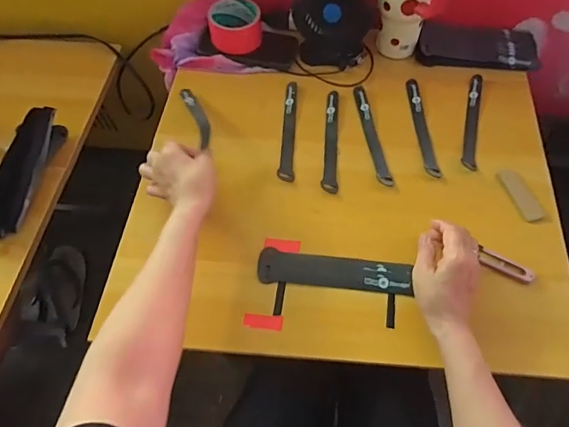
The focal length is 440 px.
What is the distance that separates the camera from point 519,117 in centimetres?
68.4

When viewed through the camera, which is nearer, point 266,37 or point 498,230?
point 498,230

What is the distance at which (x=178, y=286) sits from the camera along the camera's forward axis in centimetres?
49.0

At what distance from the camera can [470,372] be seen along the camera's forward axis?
43.8cm

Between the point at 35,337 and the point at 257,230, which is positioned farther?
the point at 35,337

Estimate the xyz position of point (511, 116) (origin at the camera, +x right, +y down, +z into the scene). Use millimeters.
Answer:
(367, -156, 683)

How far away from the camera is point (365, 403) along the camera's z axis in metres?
0.514

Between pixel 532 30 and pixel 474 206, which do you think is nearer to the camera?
pixel 474 206

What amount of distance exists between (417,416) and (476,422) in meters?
0.089

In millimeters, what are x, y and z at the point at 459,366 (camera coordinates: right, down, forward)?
(183, 160, 448)

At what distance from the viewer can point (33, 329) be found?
1144 millimetres

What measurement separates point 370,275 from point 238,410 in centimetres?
23.7

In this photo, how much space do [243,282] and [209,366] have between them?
1.650ft

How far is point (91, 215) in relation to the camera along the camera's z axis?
1247mm

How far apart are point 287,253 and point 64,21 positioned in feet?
3.403

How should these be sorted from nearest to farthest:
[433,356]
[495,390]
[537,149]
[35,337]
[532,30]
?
[495,390] < [433,356] < [537,149] < [532,30] < [35,337]

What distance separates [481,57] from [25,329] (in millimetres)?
1184

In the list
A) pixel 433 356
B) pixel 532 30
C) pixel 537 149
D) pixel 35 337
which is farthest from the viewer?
pixel 35 337

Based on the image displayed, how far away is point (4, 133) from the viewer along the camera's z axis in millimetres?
855

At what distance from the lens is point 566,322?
0.526 metres

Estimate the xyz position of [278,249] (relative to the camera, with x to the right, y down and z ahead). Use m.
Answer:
(-0.008, 0.048, 0.590)

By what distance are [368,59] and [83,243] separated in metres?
0.915

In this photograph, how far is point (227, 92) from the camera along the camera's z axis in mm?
742
